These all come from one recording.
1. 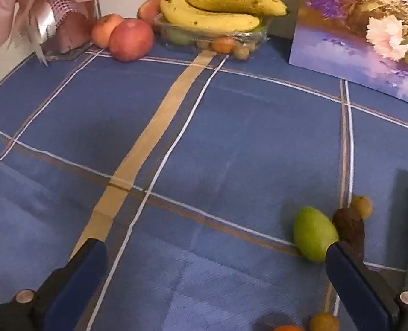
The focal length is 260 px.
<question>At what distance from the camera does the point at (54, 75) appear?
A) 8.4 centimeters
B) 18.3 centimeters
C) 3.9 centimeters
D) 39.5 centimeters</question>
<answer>D) 39.5 centimeters</answer>
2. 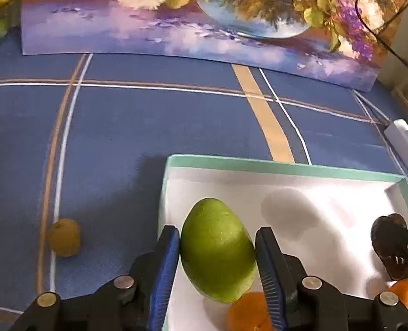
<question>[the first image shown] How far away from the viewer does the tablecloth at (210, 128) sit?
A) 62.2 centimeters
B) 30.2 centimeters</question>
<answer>B) 30.2 centimeters</answer>
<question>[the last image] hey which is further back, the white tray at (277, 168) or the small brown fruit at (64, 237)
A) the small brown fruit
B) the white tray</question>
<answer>B) the white tray</answer>
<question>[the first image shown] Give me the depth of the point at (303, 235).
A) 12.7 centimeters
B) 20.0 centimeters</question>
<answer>B) 20.0 centimeters</answer>
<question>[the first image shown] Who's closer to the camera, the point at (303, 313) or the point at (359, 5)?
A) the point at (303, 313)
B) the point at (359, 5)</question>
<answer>A) the point at (303, 313)</answer>
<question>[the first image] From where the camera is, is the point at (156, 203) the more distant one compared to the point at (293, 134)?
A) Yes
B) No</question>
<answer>B) No</answer>
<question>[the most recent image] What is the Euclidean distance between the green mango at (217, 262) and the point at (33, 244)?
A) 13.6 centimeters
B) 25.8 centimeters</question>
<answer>A) 13.6 centimeters</answer>
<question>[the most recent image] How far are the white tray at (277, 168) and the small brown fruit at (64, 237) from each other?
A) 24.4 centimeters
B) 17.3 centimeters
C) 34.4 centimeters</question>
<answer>B) 17.3 centimeters</answer>
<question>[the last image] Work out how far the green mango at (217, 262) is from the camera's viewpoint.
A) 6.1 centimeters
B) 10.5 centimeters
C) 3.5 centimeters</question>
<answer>B) 10.5 centimeters</answer>
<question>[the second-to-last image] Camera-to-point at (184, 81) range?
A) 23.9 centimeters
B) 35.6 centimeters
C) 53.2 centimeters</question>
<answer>B) 35.6 centimeters</answer>
